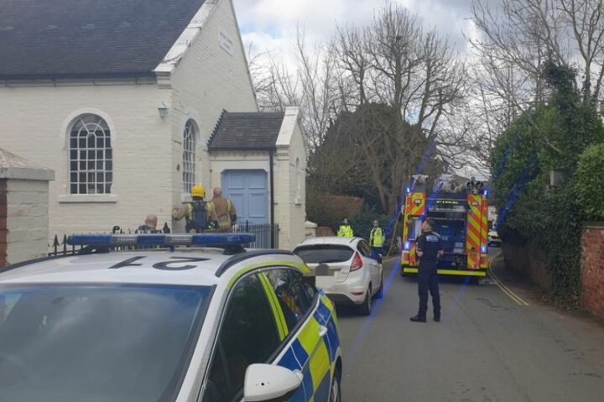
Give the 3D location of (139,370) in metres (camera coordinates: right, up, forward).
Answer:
(-0.73, -0.76, 2.99)

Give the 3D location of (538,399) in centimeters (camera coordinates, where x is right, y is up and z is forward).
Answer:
(240, -202, 679)

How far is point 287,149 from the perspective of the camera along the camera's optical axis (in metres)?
19.0

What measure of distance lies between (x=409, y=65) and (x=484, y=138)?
858 cm

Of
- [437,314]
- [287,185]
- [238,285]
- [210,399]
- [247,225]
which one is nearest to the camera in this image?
[210,399]

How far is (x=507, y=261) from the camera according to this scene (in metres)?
25.9

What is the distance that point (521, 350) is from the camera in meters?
9.34

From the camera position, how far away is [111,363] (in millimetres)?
3043

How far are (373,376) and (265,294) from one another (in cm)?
417

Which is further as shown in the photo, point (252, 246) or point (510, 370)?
point (252, 246)

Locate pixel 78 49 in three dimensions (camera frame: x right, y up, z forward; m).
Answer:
(-5.92, 4.02, 17.69)

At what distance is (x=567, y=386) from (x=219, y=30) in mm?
15836

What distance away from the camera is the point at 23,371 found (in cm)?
308

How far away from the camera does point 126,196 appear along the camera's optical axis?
1680 centimetres

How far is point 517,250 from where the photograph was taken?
74.2 ft

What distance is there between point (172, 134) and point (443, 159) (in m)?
21.5

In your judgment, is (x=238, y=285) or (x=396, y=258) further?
(x=396, y=258)

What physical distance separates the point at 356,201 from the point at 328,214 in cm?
424

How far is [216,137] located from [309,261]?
849cm

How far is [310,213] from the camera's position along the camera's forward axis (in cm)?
3231

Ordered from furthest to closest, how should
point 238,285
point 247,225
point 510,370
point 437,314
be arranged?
point 247,225 > point 437,314 > point 510,370 > point 238,285

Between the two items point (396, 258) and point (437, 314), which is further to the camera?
point (396, 258)

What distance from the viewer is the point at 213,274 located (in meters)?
3.50
